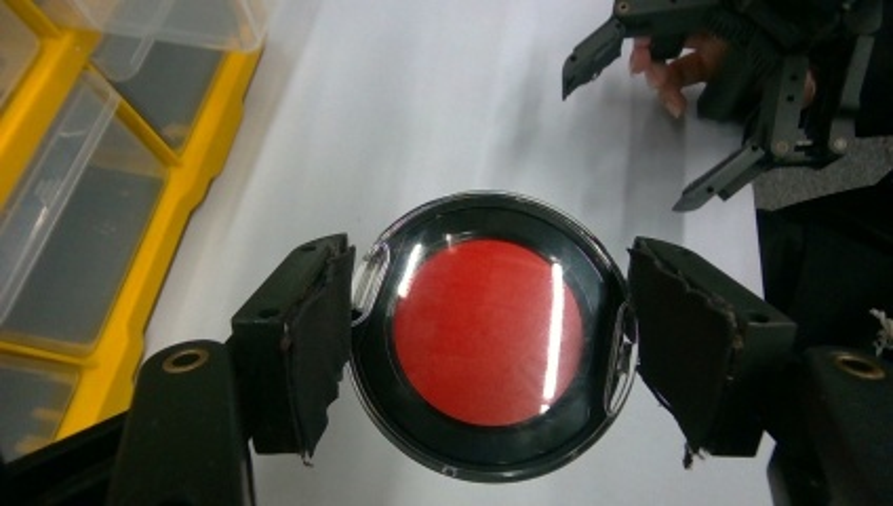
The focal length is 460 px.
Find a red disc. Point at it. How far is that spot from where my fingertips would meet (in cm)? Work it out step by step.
Where the fingertips would meet: at (485, 283), depth ≈ 11.4 cm
Red disc: at (487, 325), depth ≈ 8.5 cm
Ahead = object depth - fingertip depth = 8.5 - 11.4 = -2.9 cm
Right of the fingertips ≈ -0.2 cm
Down from the fingertips ≈ 0.6 cm
Straight-line distance = √(ahead² + right² + down²) = √((-2.9)² + (-0.2)² + 0.6²) = 3.0 cm
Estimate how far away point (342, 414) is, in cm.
24.6
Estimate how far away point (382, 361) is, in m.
0.084
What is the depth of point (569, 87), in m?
0.239
